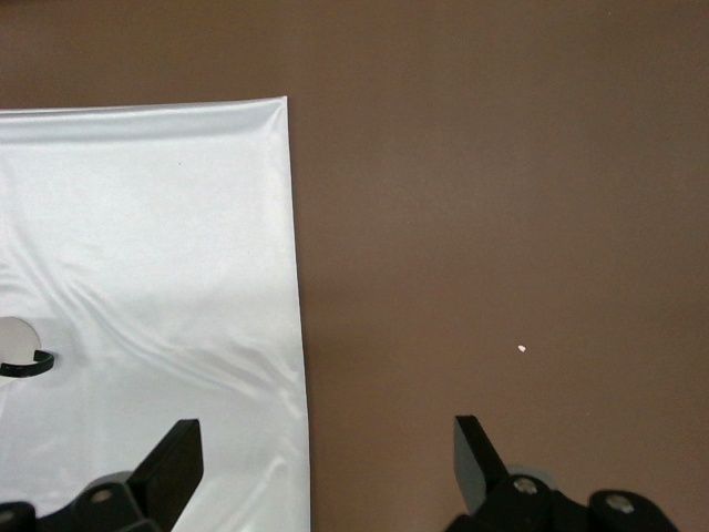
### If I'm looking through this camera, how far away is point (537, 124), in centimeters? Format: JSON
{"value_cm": 56.5}

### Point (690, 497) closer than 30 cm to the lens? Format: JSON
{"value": false}

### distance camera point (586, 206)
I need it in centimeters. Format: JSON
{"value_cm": 57.3}

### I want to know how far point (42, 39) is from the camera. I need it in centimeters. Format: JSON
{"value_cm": 55.9}

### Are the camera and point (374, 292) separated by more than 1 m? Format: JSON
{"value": false}

